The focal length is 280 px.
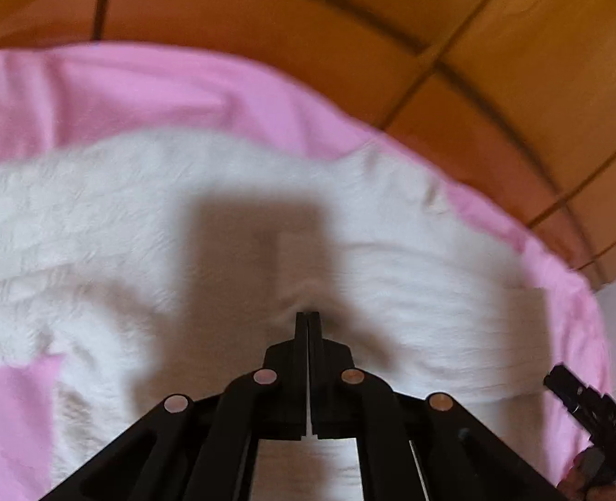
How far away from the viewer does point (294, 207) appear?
0.652ft

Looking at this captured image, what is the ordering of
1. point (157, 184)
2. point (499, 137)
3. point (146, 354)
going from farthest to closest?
point (499, 137) > point (157, 184) > point (146, 354)

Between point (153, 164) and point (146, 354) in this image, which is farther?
point (153, 164)

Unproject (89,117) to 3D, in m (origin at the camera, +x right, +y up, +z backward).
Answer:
(-0.188, 0.115, -0.171)

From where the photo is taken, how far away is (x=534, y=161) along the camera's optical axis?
36.1 cm

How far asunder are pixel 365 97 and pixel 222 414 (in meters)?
0.379

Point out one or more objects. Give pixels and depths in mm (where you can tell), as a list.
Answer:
- cream cable-knit sweater [87, 238]
- pink sheet [128, 90]: 203 mm

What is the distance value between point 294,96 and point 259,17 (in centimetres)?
11.7

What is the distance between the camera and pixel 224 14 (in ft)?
0.787

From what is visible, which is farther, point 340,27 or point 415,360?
point 340,27

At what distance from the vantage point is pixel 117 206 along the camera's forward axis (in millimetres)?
154

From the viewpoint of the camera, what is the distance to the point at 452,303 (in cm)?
22.8

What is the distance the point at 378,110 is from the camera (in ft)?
1.141

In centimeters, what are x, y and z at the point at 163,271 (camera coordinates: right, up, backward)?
(-8.3, -1.2, -14.8)

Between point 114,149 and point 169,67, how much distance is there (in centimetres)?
14.0

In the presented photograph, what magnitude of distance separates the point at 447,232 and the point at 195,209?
24.2 centimetres

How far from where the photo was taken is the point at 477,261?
0.279 m

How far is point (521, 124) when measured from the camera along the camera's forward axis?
314 mm
